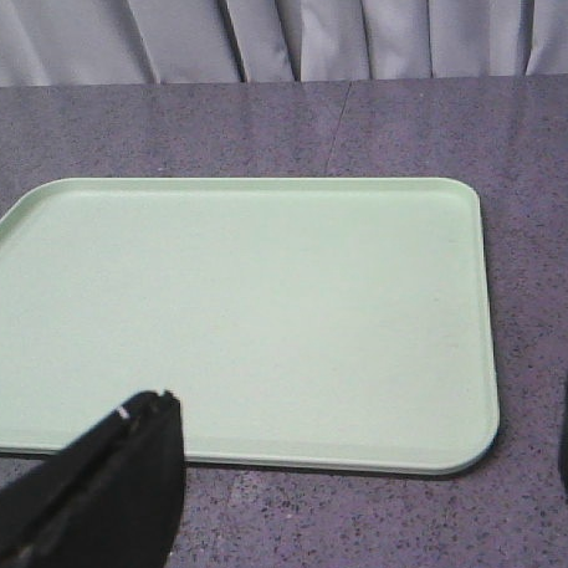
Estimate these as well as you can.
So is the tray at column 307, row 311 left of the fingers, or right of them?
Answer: Left.
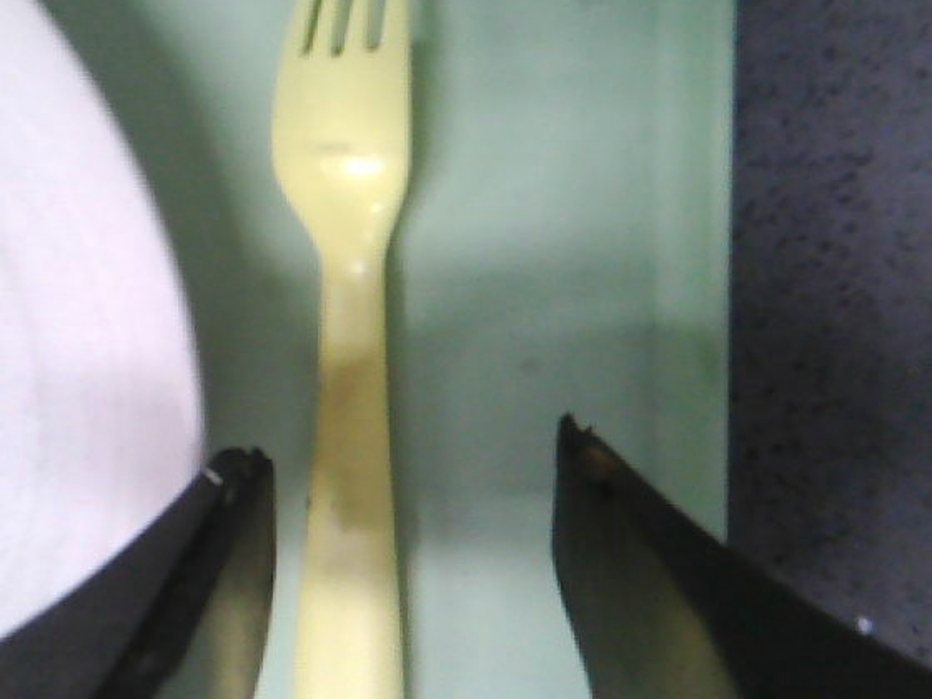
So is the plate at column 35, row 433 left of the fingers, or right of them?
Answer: Left.
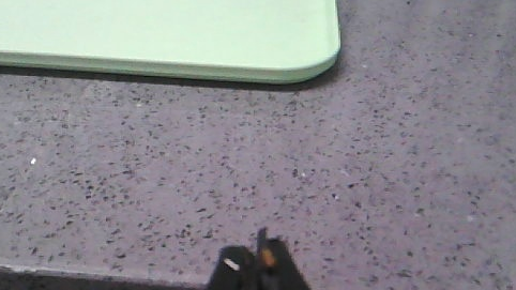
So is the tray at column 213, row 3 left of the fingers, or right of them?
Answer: Left.
